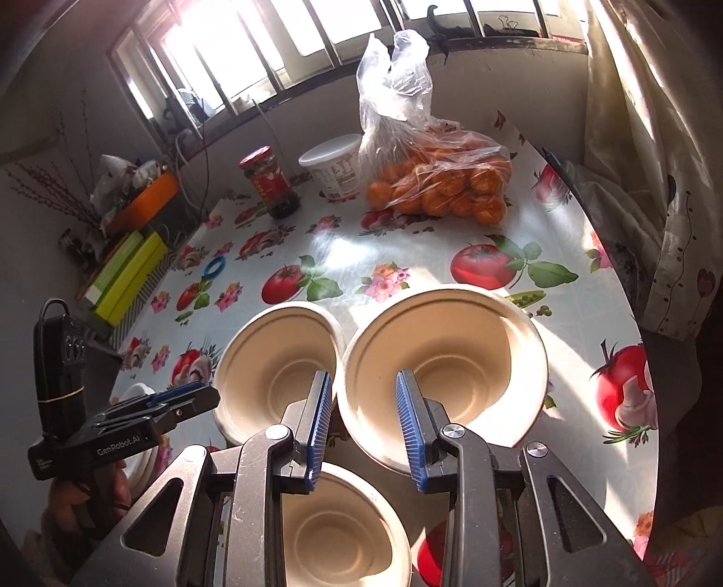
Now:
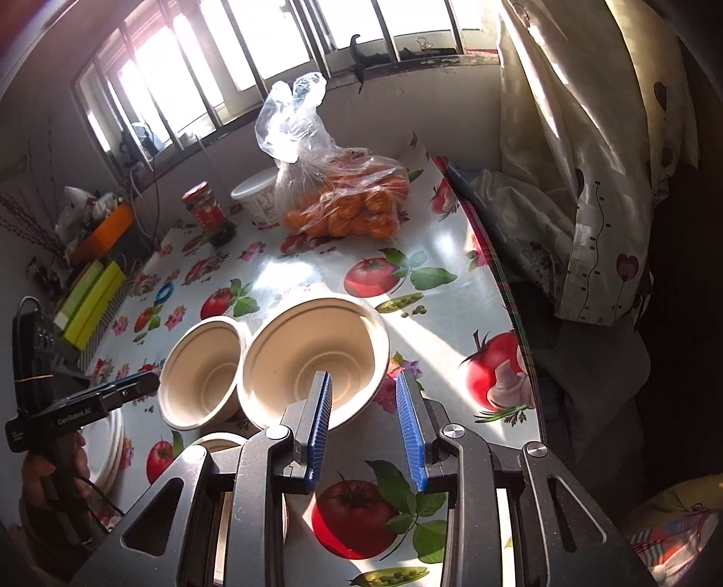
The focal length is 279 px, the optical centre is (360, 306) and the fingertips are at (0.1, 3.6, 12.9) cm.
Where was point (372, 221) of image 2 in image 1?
[480, 202]
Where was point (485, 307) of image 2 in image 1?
[612, 315]
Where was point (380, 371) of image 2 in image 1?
[540, 388]
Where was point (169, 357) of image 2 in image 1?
[227, 349]
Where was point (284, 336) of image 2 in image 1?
[393, 333]
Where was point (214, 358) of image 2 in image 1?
[286, 352]
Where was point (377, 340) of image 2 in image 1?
[529, 347]
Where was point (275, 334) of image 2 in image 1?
[384, 331]
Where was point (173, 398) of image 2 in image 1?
[231, 401]
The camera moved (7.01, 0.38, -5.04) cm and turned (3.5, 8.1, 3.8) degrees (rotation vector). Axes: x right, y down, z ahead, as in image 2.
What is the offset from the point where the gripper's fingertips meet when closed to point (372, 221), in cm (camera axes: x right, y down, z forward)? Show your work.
In image 1: (480, 202)
Lens distortion: too large to triangulate
Depth by eye ≈ 34.9 cm
Right of the camera ≈ 1.5 cm
Down from the camera ≈ -11.1 cm
Offset = (right, down, depth) - fingertips = (1.5, -11.1, 34.9) - (0.1, 3.6, 12.9) = (1.4, -14.7, 22.0) cm
Between the fingers? no
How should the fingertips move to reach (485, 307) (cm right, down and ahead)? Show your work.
In image 1: (612, 315)
Lens distortion: too large to triangulate
Depth by eye ≈ 24.0 cm
Right of the camera ≈ 11.5 cm
Down from the camera ≈ 0.1 cm
Offset = (right, down, depth) - fingertips = (11.5, 0.1, 24.0) - (0.1, 3.6, 12.9) = (11.4, -3.5, 11.1) cm
Between the fingers? no
